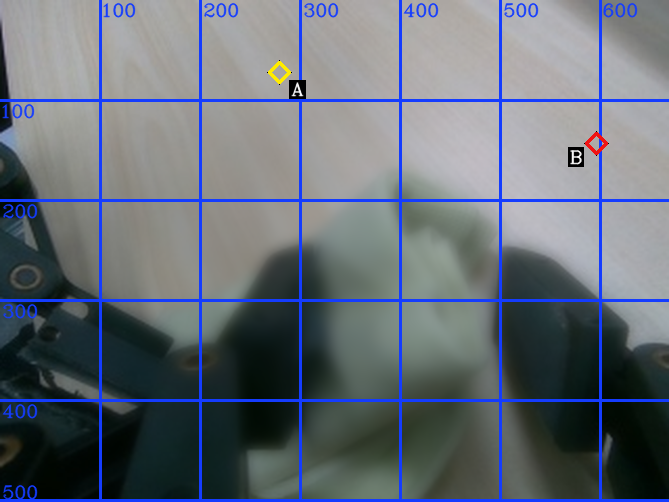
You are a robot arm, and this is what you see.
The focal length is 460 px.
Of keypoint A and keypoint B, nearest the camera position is keypoint B.
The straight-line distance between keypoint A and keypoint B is 5 inches.
